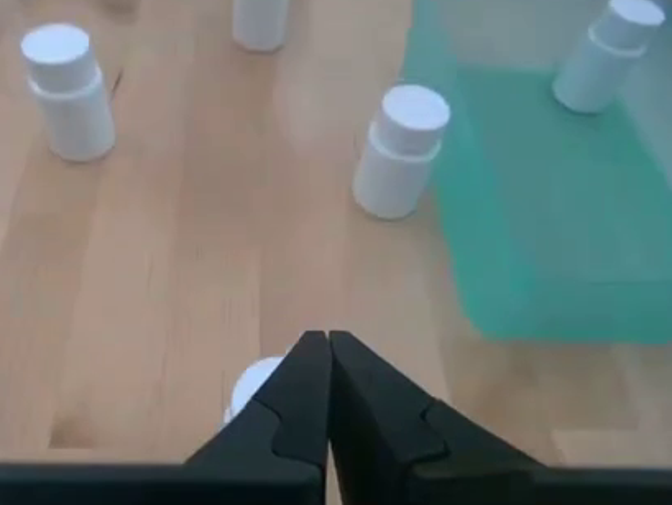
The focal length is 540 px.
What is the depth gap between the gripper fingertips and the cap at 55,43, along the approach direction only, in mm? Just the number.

201

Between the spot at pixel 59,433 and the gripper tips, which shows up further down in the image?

The spot at pixel 59,433

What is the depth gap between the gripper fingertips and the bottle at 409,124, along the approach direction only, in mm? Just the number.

179

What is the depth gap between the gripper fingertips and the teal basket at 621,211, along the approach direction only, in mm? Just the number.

230

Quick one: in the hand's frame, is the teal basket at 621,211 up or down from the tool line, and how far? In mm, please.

down by 27

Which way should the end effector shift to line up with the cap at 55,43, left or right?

left

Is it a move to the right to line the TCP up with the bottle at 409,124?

Yep

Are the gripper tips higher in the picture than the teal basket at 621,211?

Nope

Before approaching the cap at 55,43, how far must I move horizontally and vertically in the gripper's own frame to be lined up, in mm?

left by 122; up by 68

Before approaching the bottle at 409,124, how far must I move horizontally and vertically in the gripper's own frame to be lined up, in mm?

right by 59; up by 30

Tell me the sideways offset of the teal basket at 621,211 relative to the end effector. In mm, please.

right by 210

